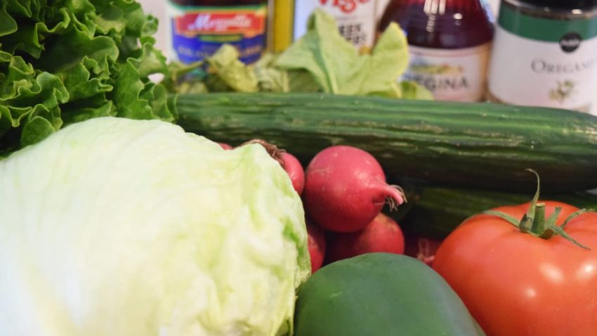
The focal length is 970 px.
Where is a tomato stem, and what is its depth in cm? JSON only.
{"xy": [539, 220], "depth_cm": 36.3}
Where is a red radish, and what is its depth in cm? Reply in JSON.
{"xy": [346, 189], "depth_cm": 38.8}
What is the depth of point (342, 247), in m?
0.41
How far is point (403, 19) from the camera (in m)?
0.52
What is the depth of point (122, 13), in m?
0.39
